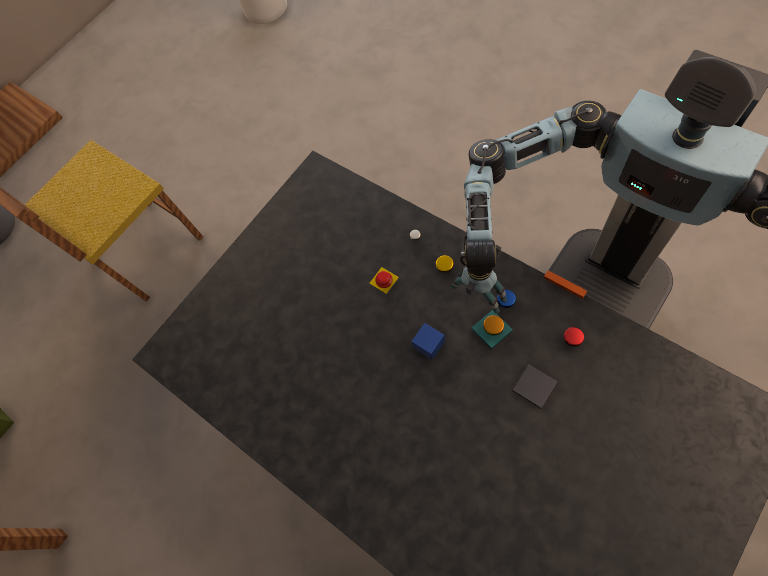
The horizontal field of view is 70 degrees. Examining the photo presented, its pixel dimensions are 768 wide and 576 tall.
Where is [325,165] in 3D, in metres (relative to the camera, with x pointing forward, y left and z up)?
(1.973, 0.210, 0.440)

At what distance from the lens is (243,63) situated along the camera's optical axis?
3301mm

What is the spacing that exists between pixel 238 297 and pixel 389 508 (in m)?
0.815

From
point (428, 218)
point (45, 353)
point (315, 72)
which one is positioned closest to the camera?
point (428, 218)

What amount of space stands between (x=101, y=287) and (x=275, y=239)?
1.412m

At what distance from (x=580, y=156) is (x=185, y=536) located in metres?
2.487

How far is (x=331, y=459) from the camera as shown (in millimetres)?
1553

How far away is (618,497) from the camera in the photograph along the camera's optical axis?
1.416m

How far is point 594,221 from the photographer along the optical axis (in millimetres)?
2567

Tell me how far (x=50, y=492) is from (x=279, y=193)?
169.6 centimetres

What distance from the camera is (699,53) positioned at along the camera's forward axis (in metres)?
1.324

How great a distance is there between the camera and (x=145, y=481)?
235.8 cm

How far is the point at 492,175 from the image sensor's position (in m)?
1.395

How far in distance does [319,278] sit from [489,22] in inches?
86.28

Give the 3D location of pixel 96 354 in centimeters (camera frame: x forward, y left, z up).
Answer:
(263.8, 138.1, -31.9)

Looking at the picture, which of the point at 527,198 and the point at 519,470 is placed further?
the point at 527,198

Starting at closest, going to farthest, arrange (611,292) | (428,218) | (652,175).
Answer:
(652,175) < (428,218) < (611,292)

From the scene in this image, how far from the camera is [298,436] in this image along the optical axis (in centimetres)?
159.2

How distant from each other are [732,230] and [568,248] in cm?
82.8

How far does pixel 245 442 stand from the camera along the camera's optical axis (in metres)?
1.606

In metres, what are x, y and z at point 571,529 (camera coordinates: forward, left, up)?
(1.401, -0.478, -0.616)

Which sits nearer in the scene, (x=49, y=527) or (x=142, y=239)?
(x=49, y=527)

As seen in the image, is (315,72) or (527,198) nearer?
(527,198)
